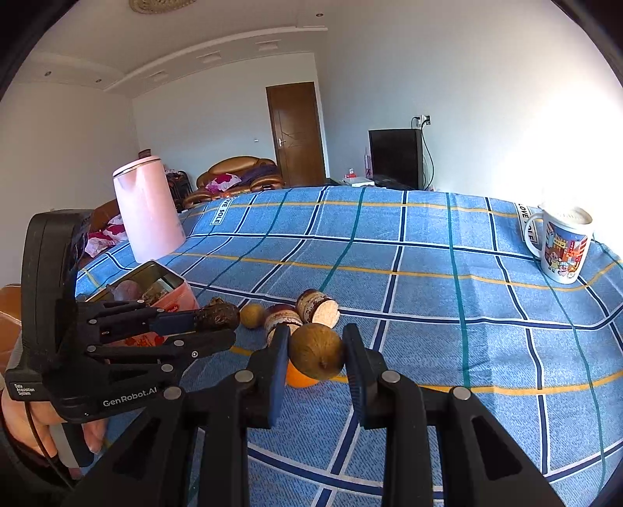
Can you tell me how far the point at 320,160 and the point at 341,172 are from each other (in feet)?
2.91

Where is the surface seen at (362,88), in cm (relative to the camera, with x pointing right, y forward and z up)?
(52.3, 203.0, 195.8)

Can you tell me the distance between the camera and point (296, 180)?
430.5 centimetres

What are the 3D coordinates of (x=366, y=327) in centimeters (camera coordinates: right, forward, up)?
(4.8, 21.3, -5.4)

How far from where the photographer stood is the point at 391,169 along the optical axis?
1.73m

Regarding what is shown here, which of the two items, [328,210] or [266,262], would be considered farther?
[328,210]

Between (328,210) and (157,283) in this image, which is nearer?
(157,283)

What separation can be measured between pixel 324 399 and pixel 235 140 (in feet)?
14.50

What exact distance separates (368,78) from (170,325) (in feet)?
8.71

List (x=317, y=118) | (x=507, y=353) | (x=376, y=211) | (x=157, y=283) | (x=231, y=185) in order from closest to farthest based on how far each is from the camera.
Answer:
(x=507, y=353) → (x=157, y=283) → (x=376, y=211) → (x=231, y=185) → (x=317, y=118)

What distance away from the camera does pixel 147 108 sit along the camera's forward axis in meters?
2.84

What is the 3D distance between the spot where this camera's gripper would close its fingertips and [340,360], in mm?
28

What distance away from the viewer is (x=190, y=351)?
0.427 ft

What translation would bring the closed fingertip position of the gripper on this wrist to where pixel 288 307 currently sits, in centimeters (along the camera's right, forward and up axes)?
(-2.4, 8.2, 0.2)

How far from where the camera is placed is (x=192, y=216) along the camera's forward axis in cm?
55.6

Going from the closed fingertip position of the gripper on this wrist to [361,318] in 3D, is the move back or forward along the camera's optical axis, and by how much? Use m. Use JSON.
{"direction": "forward", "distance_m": 0.095}

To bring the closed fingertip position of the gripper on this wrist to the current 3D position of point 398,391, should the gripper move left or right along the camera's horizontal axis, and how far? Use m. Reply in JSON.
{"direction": "right", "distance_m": 0.026}

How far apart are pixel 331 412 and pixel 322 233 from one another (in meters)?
0.29

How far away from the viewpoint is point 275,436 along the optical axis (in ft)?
0.43

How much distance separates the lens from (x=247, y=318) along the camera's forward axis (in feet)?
0.74

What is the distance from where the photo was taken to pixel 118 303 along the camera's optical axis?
0.15 m

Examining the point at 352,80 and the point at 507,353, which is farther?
the point at 352,80

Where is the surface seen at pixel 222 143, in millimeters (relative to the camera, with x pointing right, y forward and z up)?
(-1619, 3590, 2211)

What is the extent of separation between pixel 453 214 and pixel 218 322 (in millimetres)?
365

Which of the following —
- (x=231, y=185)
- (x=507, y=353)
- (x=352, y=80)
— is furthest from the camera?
(x=231, y=185)

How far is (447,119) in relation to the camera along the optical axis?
1097mm

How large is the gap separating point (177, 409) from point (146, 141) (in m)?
4.96
